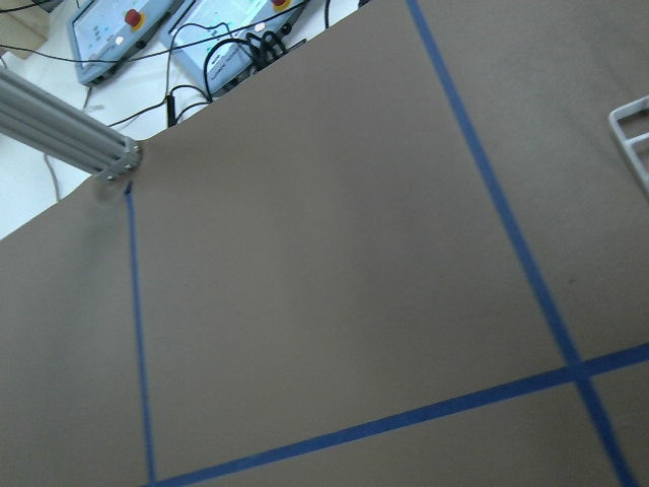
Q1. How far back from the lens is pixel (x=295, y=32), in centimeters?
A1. It's about 66.8 cm away.

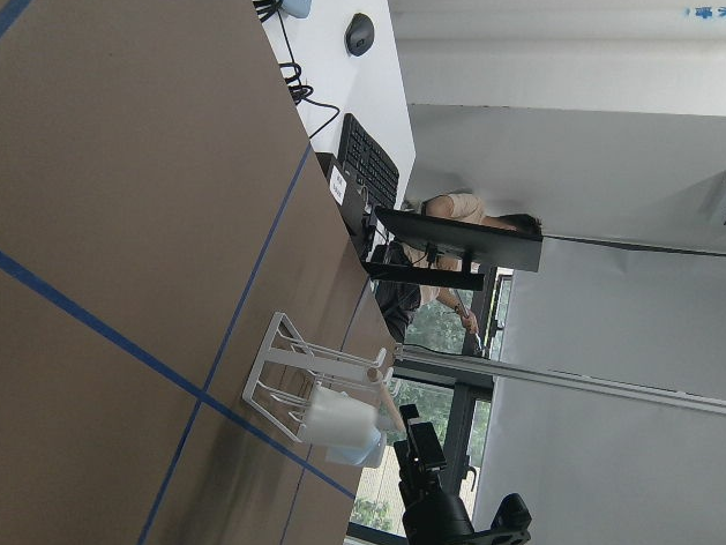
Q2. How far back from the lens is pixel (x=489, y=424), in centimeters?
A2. It's about 254.5 cm away.

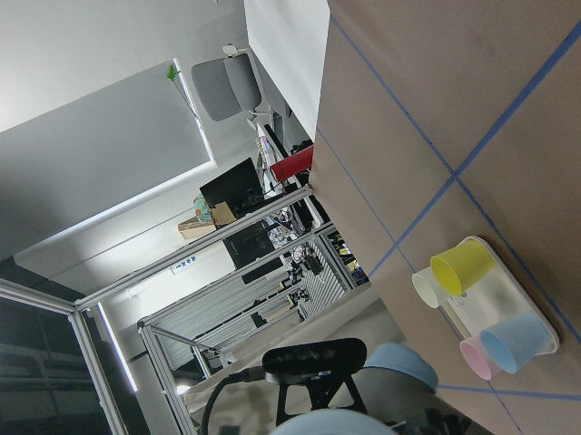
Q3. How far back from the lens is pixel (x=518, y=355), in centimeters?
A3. It's about 64.3 cm away.

